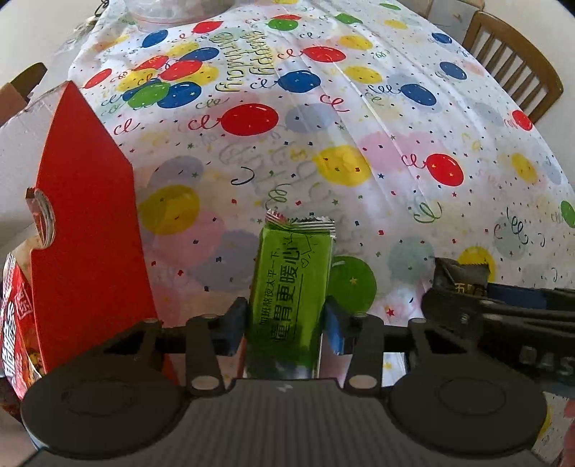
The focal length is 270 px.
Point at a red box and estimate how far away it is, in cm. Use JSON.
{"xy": [83, 223], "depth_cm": 10.7}
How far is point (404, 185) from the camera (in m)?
0.199
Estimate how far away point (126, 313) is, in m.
0.123
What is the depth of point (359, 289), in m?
0.169
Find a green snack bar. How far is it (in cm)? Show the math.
Position in the image: (293, 284)
Edge pixels: (250, 292), (324, 302)
Apparent size = √((324 − 250)² + (302 − 292)²) = 75 px
Actual size ≈ 4.1 cm
Distance from the camera = focal length × actual size ÷ apparent size = 270 × 4.1 ÷ 75 = 14.8 cm
